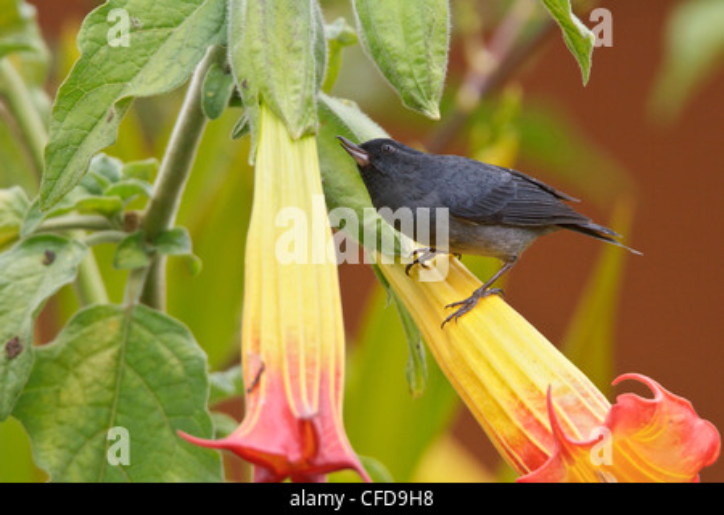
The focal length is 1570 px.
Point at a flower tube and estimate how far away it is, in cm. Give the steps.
Position in the image: (292, 321)
Endpoints: (263, 105), (295, 478)
Apparent span = √((295 − 263)² + (478 − 105)²) = 374 px
Physical span ≈ 13.2 cm
Depth = focal length × physical span / apparent span = 1570 × 13.2 / 374 = 55.4 cm
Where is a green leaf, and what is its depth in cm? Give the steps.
Position in the image: (123, 396)
Endpoints: (29, 380), (209, 419)
Apparent span = √((209 − 29)² + (419 − 380)²) = 184 px
Physical span ≈ 8.1 cm
Depth = focal length × physical span / apparent span = 1570 × 8.1 / 184 = 69.1 cm
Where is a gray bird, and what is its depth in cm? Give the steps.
Position in the image: (470, 205)
Endpoints: (338, 137), (637, 253)
Apparent span = √((637 − 338)² + (253 − 137)²) = 321 px
Physical span ≈ 14.1 cm
Depth = focal length × physical span / apparent span = 1570 × 14.1 / 321 = 69.0 cm
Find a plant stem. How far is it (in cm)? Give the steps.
Position in the image: (176, 176)
Endpoints: (143, 301), (214, 47)
Apparent span = √((214 − 143)² + (301 − 47)²) = 264 px
Physical span ≈ 11.3 cm
Depth = focal length × physical span / apparent span = 1570 × 11.3 / 264 = 67.2 cm
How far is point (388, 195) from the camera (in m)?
0.648
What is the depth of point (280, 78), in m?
0.596
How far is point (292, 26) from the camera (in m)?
0.600
